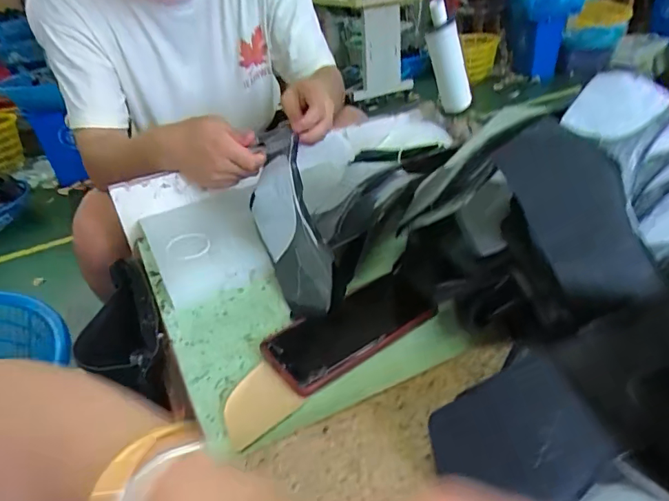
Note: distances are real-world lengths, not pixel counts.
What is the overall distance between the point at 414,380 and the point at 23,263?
6.662ft

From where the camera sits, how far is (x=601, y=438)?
26.6 centimetres

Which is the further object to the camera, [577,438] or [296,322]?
[296,322]

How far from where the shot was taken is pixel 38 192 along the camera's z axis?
225.3 centimetres

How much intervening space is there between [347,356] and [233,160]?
309 millimetres

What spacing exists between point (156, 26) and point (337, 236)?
510 millimetres

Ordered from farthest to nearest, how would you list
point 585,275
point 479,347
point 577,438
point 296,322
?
point 296,322
point 479,347
point 585,275
point 577,438

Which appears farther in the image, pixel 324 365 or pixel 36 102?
pixel 36 102

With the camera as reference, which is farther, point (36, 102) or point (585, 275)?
point (36, 102)

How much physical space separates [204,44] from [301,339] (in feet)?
1.994

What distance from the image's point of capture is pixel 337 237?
0.523m

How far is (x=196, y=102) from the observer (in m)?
0.998

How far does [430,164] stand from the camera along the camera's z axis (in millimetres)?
595

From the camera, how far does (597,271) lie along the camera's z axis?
337 millimetres

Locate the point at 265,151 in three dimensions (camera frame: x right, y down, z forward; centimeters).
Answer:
(-8.8, -12.7, 59.9)

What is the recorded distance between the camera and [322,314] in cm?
45.2

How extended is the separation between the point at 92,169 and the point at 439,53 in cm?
56.1

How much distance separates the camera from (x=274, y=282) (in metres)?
0.526

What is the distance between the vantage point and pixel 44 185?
2.295 m

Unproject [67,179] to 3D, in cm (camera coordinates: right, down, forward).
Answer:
(-127.3, -33.7, 223.4)

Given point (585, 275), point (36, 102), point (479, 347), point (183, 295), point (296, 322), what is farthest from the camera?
point (36, 102)

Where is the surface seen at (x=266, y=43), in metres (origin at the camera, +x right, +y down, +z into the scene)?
(-0.131, -0.401, 0.905)

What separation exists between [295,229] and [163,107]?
608 millimetres
